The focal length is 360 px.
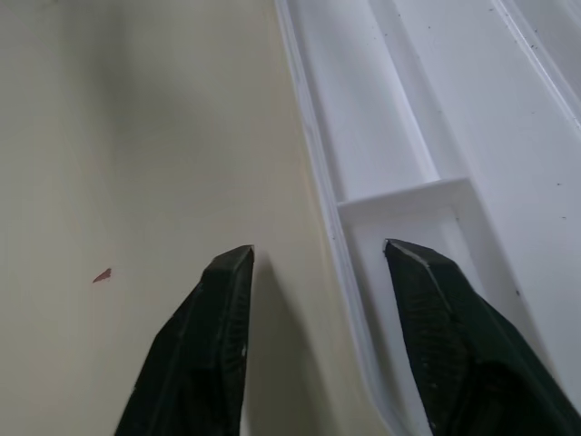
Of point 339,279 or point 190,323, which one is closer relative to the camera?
point 190,323

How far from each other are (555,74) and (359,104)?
6.6 centimetres

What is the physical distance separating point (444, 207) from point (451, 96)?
0.138 feet

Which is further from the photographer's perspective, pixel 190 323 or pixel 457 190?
pixel 457 190

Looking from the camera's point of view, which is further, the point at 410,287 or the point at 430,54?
the point at 430,54

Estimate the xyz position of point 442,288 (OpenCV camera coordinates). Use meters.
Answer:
(0.031, 0.013, 0.070)

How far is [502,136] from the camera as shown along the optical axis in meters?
0.113

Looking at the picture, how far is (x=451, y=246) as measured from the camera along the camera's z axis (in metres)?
0.104

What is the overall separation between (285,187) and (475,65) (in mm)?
82

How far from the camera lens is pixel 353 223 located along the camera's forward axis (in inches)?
4.25

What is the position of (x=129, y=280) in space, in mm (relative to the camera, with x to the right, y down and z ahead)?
(-50, 19, 111)

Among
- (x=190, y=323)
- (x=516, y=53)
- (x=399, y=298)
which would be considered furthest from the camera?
(x=516, y=53)

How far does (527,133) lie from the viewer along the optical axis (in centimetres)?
11.2

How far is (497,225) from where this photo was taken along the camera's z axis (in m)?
0.101

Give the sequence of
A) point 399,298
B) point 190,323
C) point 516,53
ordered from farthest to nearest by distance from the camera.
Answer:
point 516,53
point 399,298
point 190,323

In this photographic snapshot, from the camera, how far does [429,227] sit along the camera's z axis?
0.108m

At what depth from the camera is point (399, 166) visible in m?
0.114

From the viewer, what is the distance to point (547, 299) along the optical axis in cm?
9.1

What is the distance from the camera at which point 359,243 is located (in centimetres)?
10.6

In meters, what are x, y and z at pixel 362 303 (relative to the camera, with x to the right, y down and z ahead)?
(0.020, 0.023, 0.097)

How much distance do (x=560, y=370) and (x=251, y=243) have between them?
8.6cm

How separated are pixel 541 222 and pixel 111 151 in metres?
0.143

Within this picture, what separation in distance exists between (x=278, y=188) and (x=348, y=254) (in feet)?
0.105
